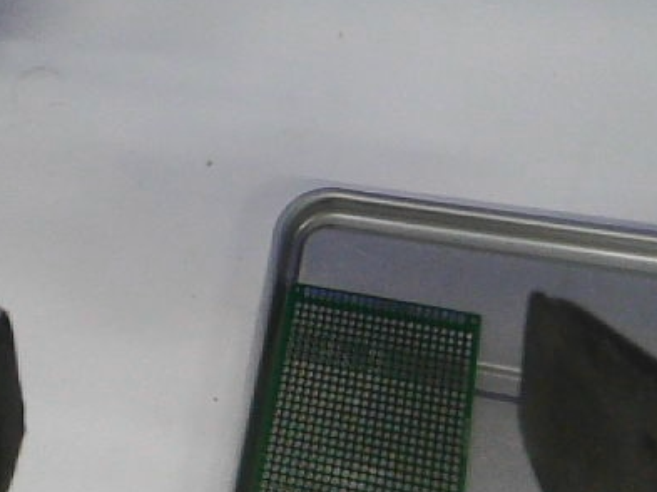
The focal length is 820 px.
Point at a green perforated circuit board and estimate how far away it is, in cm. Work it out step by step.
Position in the image: (368, 424)
Endpoints: (258, 420), (469, 445)
Size in the image = sqrt((469 - 258)^2 + (445 - 420)^2) = 212 px
Actual size ≈ 6.2 cm
Distance = focal length * actual size / size in the image = 820 * 6.2 / 212 = 24.0 cm
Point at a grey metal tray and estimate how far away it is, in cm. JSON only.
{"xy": [527, 238], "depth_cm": 25.9}
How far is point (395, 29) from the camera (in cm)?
30.0
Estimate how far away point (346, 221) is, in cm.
27.2
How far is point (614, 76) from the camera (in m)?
0.279
